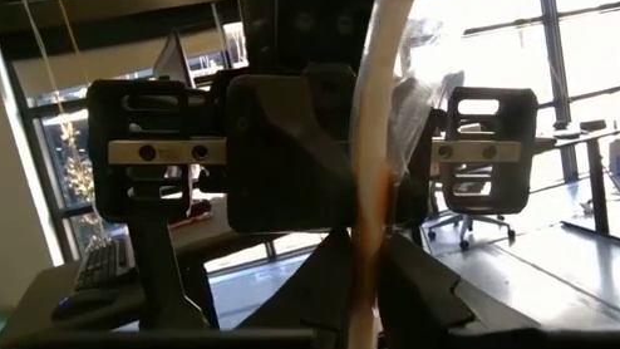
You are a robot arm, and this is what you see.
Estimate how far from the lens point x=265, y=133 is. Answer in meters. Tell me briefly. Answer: Relative to the camera, point x=265, y=133 sits at a depth of 0.139 m.
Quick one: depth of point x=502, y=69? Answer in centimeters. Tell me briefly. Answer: The camera sees point x=502, y=69 at a depth of 378.7 cm.
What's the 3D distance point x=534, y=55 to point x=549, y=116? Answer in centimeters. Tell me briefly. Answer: As the crow flies, point x=534, y=55 to point x=549, y=116 is 61.7 cm.
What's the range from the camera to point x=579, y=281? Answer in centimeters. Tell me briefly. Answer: From where the picture was taken, point x=579, y=281 is about 235.1 cm away.
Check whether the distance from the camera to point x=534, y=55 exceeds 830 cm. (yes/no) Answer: No.
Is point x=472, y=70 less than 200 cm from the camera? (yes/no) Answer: No.
